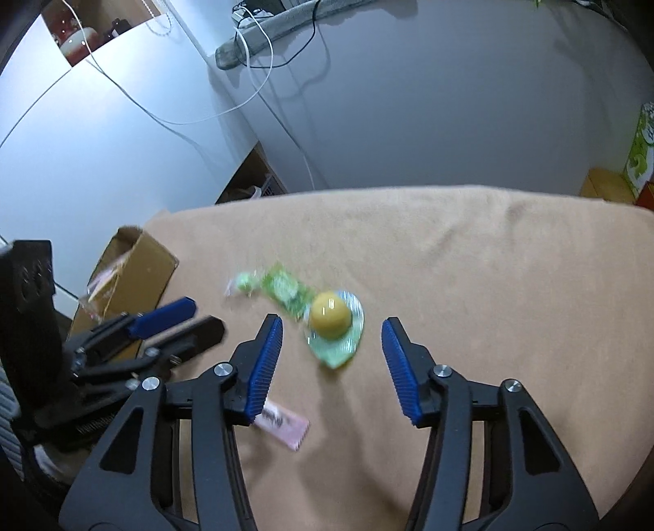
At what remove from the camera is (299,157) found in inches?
27.62

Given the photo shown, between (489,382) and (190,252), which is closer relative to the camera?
(489,382)

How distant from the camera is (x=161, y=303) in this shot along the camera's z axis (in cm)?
24.3

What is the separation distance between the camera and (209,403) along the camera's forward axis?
57 millimetres

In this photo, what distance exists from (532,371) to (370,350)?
101 millimetres

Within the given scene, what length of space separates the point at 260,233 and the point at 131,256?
150 mm

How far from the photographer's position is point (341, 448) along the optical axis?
11.5cm

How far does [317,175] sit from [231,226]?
53.9cm

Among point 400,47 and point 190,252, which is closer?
point 190,252

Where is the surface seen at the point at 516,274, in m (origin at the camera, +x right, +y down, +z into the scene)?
(0.119, 0.010, 0.128)

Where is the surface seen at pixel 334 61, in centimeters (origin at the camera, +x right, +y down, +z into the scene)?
(1.2, -41.9, 41.7)

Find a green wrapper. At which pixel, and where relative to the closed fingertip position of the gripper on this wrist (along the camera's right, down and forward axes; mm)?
[334,353], offset (2, 21, 16)

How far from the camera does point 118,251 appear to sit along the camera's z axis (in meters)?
0.305

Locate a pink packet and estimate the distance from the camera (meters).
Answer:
(283, 422), 0.132 meters

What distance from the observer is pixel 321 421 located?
128 mm

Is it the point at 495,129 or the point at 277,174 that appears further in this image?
the point at 277,174

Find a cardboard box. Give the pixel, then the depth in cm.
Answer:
(134,273), 21.4 cm

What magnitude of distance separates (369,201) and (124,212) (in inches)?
18.10

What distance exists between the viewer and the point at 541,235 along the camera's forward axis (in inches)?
5.14

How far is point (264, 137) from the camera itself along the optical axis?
2.185 feet
